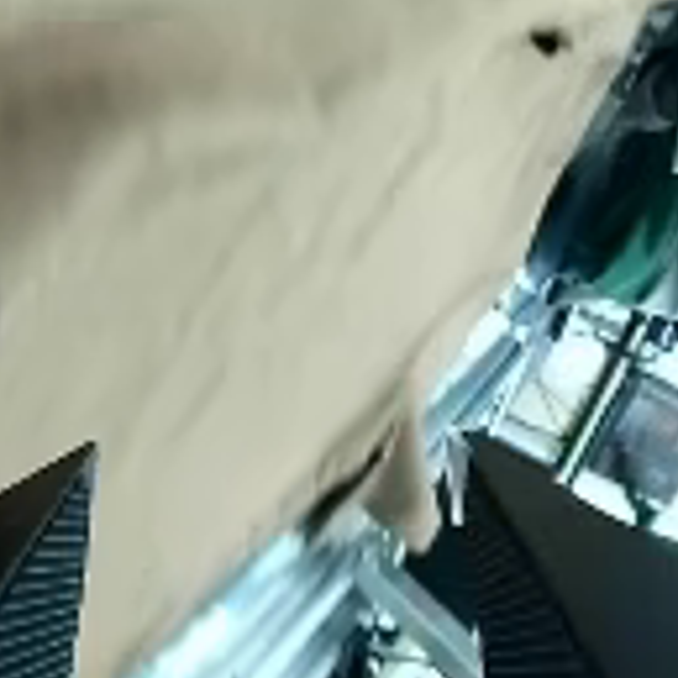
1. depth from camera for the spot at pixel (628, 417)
344.6 cm
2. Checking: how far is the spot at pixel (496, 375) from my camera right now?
101.1 cm
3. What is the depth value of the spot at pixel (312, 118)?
36.0 cm
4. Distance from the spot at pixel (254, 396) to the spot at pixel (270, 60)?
16.2 cm
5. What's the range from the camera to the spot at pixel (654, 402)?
338.1 cm
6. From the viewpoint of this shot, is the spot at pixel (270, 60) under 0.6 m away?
Yep
